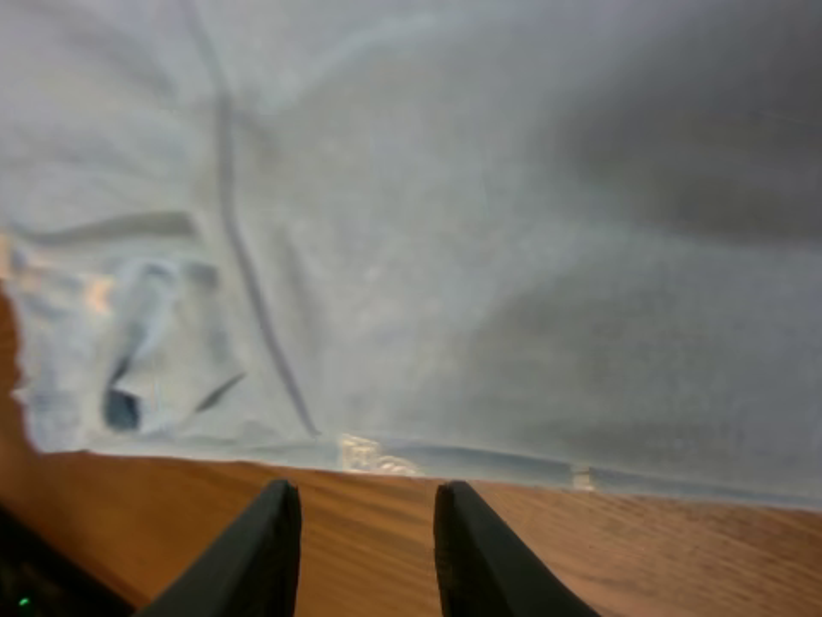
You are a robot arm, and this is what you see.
**Question:** Could you tell me how far to the left or right the blue cloth at (470, 239) is from the fingers? Report lengths in centimeters.
**Answer:** right 3.1 centimetres

**Question:** For the tool to point directly at the blue cloth at (470, 239), does it move up or down in the camera picture?
**Answer:** up

**Question:** camera to the blue cloth at (470, 239) distance pls
Report lengths in centimeters.
**Answer:** 16.9 centimetres

